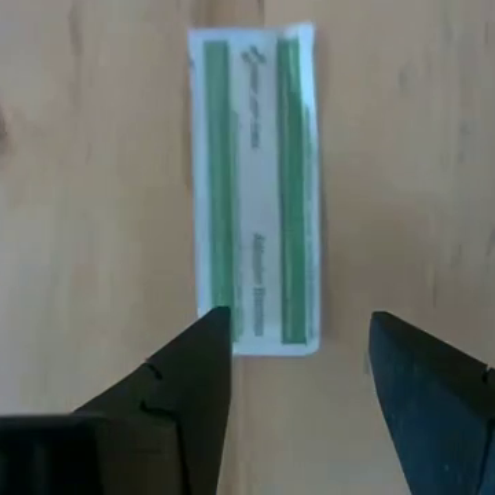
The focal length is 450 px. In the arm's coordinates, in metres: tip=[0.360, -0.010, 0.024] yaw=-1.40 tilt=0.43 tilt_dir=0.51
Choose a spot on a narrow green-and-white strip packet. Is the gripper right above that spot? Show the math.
Narrow green-and-white strip packet: pixel (255, 186)
Going straight down, the gripper lands at: (309, 322)
Offset right in the picture ~ -0.015 m
Offset up in the picture ~ 0.038 m
Picture right, in the arm's axes = (cos(yaw), sin(yaw)) = (cos(-1.40), sin(-1.40)) = (0.170, -0.985)
Picture up, in the arm's axes = (-sin(yaw), cos(yaw)) = (0.985, 0.170)
Move = offset right * picture right + offset up * picture up = -0.015 * (0.170, -0.985) + 0.038 * (0.985, 0.170) = (0.035, 0.021) m
Target = tip + move = (0.360, -0.010) + (0.035, 0.021) = (0.395, 0.011) m
Distance to move = sqrt(0.035**2 + 0.021**2) = 0.041 m
Lined up (within 0.02 m)? 0.041 >= 0.02, so no
